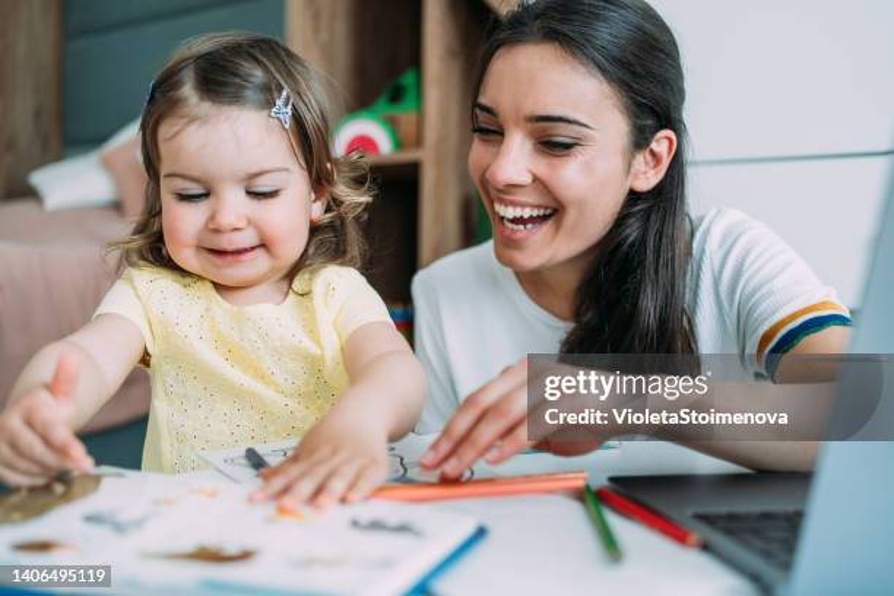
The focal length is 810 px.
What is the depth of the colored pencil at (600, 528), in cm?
44.6
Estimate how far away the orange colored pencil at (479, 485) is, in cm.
51.1
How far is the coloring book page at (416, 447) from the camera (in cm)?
60.9
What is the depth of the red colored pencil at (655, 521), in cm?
46.5
